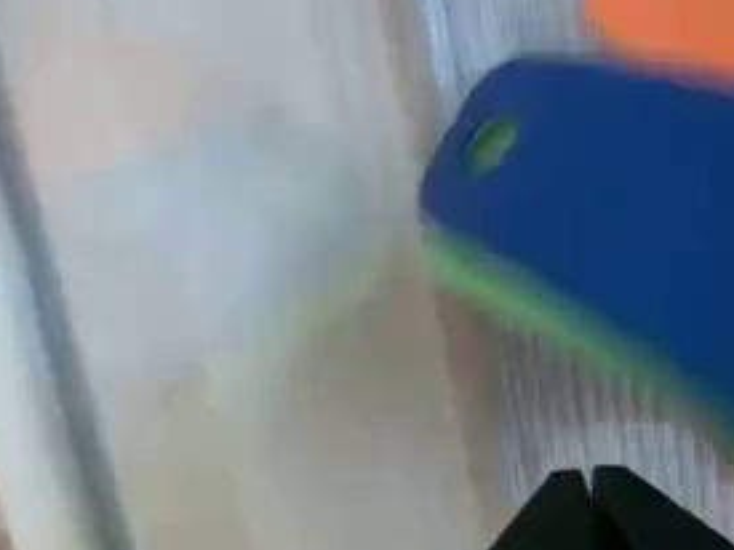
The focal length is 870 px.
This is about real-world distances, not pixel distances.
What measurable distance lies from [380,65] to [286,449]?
7.2cm

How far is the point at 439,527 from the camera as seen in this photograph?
16.2 centimetres

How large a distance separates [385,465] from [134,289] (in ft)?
0.18

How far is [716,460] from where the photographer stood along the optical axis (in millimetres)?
150

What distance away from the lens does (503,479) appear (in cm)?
15.8

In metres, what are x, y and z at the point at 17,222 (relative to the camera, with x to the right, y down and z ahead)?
(-0.062, -0.009, 0.169)

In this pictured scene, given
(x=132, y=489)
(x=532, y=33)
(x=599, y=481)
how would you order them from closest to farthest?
(x=599, y=481), (x=532, y=33), (x=132, y=489)

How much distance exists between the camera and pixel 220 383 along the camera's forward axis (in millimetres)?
166

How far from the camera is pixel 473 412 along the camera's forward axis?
0.16 metres

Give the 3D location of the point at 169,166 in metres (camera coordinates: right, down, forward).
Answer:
(-0.034, -0.019, 0.163)

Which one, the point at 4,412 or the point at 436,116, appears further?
the point at 4,412

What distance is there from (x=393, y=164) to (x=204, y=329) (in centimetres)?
4.6

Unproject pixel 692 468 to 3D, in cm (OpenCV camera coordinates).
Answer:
(6.0, 3.6, 15.1)

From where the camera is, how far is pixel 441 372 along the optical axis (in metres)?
0.16

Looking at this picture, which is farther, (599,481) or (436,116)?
(436,116)

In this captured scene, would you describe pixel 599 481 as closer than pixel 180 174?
Yes

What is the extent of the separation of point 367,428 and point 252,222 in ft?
0.14

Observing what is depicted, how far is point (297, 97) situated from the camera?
0.16 meters

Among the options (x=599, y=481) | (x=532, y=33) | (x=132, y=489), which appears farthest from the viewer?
(x=132, y=489)

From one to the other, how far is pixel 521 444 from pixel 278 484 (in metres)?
0.05

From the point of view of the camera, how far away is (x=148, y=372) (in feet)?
0.55

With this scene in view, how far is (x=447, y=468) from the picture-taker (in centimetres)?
16.0

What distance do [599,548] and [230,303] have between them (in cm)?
9.6
